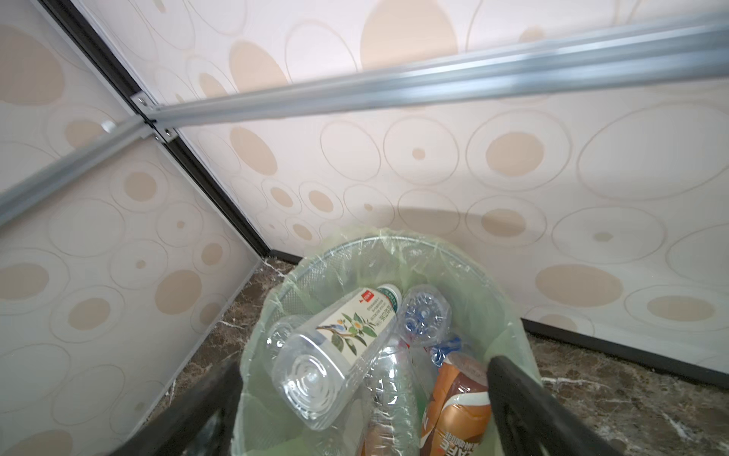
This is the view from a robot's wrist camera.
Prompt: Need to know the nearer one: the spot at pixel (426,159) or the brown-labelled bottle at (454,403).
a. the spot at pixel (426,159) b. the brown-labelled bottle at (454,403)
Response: b

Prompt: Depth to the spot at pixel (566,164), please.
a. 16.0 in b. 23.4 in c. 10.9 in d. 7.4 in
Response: c

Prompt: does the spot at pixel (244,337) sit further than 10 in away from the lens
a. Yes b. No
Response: a

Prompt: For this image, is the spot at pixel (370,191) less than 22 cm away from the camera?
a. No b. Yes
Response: a

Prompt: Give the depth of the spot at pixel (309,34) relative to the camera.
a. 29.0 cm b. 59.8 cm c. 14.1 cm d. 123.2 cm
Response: a

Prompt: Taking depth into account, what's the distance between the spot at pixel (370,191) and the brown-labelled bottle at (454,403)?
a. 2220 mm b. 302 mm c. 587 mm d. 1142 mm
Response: b

